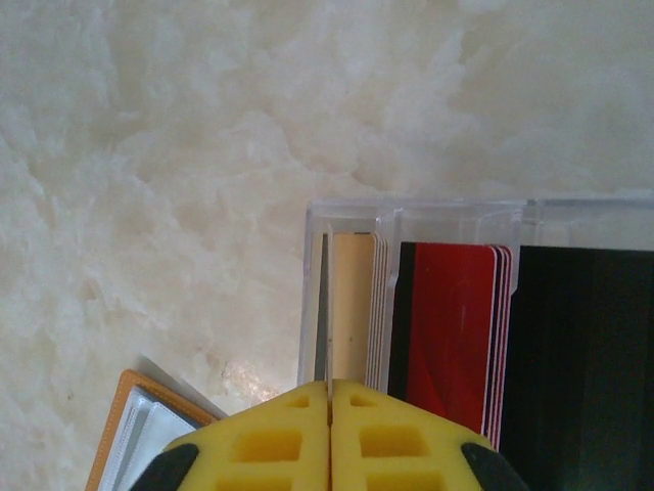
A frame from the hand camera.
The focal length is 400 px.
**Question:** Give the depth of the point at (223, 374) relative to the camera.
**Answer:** 206 millimeters

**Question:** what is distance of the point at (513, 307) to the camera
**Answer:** 105 millimeters

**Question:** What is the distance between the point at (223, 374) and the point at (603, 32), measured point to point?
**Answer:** 220 millimeters

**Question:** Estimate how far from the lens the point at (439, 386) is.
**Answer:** 119 millimeters

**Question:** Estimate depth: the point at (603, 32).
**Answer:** 146 millimeters

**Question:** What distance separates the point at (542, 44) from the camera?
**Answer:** 154 millimeters

